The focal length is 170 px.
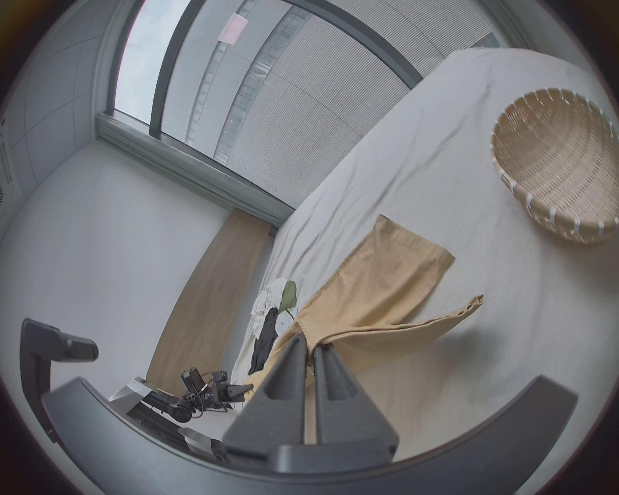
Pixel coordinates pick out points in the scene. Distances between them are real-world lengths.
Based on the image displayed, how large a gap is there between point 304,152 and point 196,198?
3.343 feet

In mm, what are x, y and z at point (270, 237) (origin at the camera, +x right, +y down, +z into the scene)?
(-344, -101, 1483)

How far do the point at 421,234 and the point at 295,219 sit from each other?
1.011 metres

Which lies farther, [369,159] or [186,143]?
[186,143]

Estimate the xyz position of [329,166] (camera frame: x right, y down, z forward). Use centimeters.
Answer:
(16.0, -62.8, 119.0)

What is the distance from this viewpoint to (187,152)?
1089 mm

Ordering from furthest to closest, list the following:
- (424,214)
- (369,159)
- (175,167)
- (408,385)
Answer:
1. (175,167)
2. (369,159)
3. (424,214)
4. (408,385)

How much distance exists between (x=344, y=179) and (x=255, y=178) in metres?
0.878

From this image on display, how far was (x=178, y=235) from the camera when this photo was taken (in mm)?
1056

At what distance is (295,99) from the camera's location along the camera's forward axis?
875 millimetres

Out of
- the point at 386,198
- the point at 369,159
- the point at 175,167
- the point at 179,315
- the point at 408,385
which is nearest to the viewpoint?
the point at 408,385

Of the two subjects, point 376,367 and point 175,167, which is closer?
point 376,367

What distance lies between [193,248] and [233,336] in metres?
0.684

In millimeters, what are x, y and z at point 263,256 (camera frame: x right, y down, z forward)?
(-369, 64, 1333)

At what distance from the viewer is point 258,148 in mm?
1155

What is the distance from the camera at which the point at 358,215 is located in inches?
21.42

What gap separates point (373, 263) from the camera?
0.388 m

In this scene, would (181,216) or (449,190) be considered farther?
(181,216)

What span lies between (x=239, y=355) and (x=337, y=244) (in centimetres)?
78.4

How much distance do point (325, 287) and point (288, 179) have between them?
42.95 inches

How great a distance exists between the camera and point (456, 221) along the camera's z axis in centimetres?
24.4

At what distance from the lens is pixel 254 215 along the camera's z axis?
57.74 inches

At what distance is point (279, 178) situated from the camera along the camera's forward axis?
4.346ft
